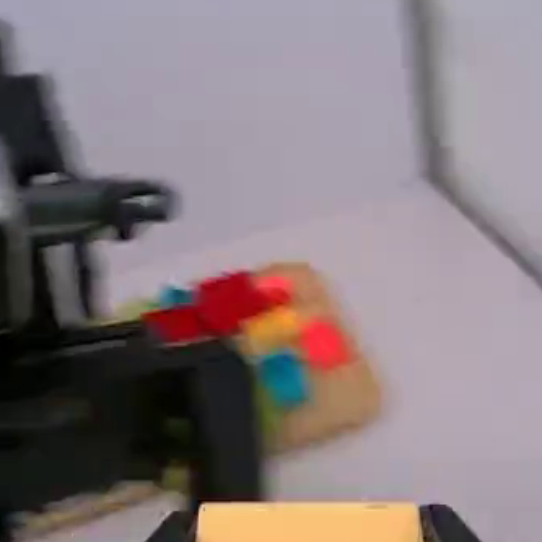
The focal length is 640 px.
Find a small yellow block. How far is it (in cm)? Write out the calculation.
Position in the image: (274, 327)
Edges: (246, 340), (300, 318)
Size in the image = √((300 - 246)² + (340 - 318)²) = 58 px
True size ≈ 5.5 cm
Distance from the camera = focal length · true size / size in the image = 640 · 5.5 / 58 = 60.7 cm
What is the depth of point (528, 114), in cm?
55.8
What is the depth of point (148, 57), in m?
0.694
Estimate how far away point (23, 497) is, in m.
0.174
